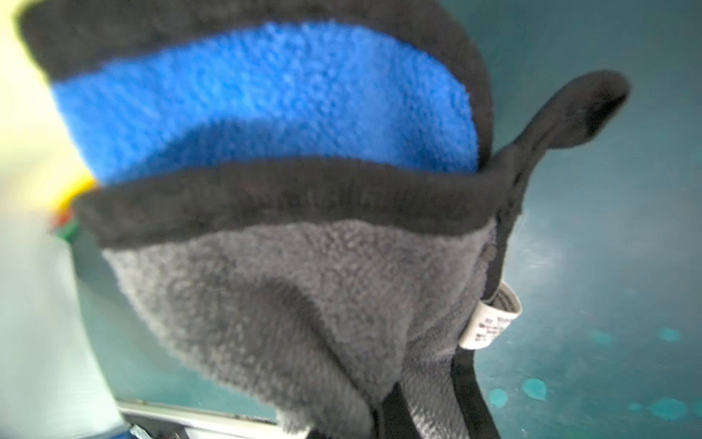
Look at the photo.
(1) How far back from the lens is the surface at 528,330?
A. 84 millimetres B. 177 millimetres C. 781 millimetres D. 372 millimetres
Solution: B
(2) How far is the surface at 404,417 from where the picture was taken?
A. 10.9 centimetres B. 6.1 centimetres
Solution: B
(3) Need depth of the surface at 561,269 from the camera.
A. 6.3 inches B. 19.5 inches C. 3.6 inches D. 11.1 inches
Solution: A
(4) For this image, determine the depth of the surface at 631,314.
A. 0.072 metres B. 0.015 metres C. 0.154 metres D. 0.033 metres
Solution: C
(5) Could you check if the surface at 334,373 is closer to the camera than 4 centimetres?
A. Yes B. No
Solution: B
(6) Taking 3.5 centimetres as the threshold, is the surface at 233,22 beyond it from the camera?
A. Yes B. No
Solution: A
